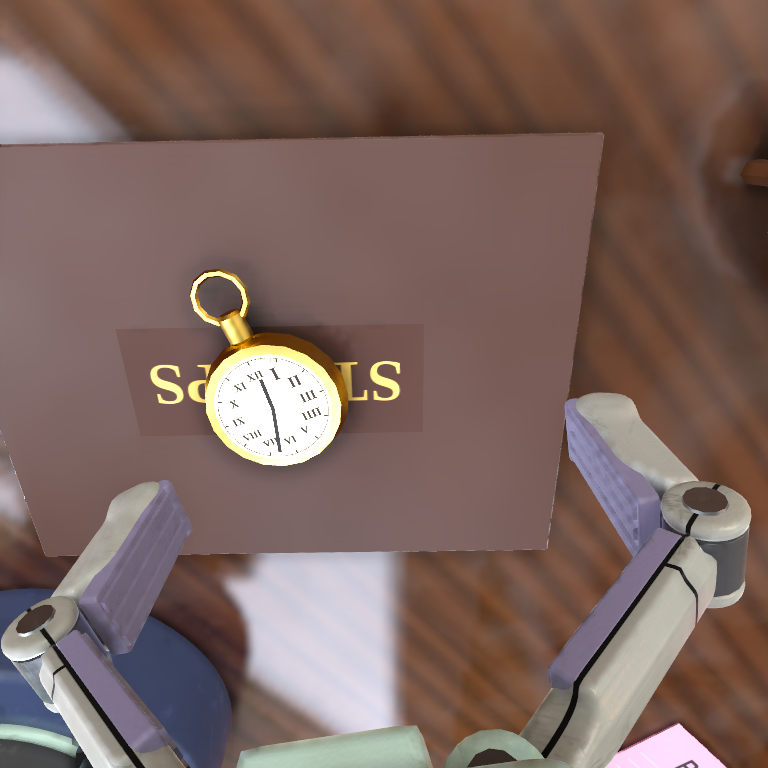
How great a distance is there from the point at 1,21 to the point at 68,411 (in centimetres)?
12.3

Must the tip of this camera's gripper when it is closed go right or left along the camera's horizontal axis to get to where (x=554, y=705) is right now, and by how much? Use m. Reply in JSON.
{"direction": "right", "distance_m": 0.024}

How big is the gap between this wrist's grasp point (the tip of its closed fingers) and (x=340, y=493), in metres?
0.079

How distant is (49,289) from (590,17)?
0.614ft

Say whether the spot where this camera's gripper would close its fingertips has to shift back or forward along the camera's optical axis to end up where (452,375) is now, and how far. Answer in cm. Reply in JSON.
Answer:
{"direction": "forward", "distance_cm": 5.5}

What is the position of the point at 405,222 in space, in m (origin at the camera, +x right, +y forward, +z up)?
(0.006, 0.162, 0.048)

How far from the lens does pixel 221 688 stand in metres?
0.286

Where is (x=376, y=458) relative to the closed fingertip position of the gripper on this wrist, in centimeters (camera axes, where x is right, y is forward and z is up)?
(0.1, 6.8, -0.8)

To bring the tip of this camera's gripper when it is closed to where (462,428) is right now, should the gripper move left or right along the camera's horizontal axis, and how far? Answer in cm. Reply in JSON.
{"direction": "right", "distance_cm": 3.1}

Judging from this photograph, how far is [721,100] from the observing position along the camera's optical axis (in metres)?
0.175

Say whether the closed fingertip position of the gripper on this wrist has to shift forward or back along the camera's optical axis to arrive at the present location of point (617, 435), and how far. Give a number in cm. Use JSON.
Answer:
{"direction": "back", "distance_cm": 2.5}

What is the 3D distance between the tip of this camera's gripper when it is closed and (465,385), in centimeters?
6.7

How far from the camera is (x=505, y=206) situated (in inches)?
6.29

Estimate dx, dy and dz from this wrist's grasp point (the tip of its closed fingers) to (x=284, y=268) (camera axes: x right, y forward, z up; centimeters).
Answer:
(-2.7, 3.9, 5.5)

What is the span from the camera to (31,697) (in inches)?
8.94

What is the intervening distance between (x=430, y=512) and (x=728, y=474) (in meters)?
0.135

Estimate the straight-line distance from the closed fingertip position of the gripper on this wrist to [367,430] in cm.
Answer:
6.3

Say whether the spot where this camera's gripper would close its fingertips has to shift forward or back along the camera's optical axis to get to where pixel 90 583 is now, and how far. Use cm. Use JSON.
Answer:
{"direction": "back", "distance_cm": 2.8}

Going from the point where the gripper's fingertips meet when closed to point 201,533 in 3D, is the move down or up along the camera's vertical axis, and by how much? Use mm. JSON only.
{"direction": "down", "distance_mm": 39}

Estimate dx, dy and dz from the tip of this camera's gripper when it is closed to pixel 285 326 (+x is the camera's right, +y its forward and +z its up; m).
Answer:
(-0.028, 0.047, 0.038)
